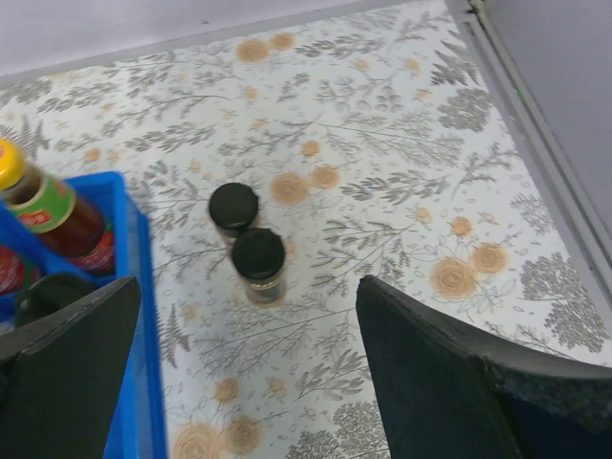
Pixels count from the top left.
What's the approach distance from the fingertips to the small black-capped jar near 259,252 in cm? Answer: 10.3 cm
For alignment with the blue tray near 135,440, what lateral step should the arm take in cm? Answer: 7.6 cm left
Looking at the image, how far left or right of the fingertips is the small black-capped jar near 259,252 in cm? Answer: 0.9 cm right
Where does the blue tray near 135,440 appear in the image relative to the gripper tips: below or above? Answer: below
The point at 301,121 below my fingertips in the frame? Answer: no
